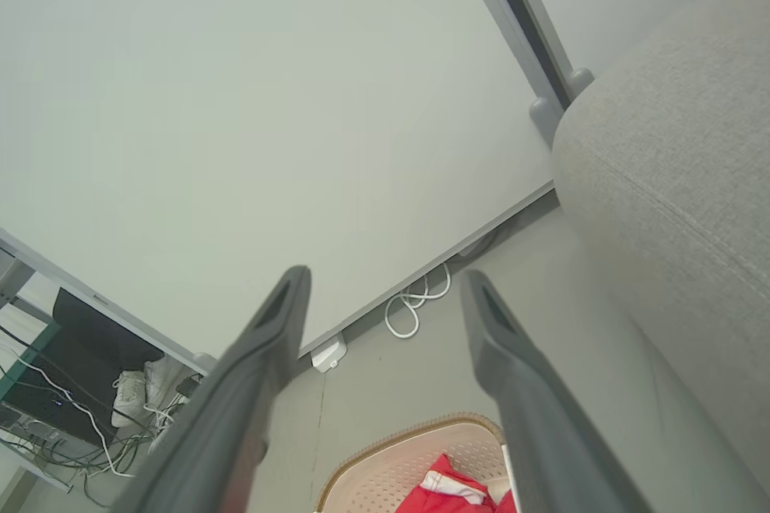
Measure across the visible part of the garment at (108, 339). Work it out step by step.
Actual size ~ 41.0 cm
Endpoints: (54, 305), (145, 363)
Size in the image = sqrt((145 - 54)**2 + (363 - 305)**2) = 108 px
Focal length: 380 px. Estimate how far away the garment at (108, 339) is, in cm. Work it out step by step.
Depth = focal length * actual size / size in the image = 380 * 41.0 / 108 = 144.3 cm
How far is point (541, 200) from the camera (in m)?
0.870
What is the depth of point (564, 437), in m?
0.062
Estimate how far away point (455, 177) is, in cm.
74.8
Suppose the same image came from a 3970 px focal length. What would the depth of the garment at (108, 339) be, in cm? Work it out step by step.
Depth = focal length * actual size / size in the image = 3970 * 41.0 / 108 = 1507.1 cm
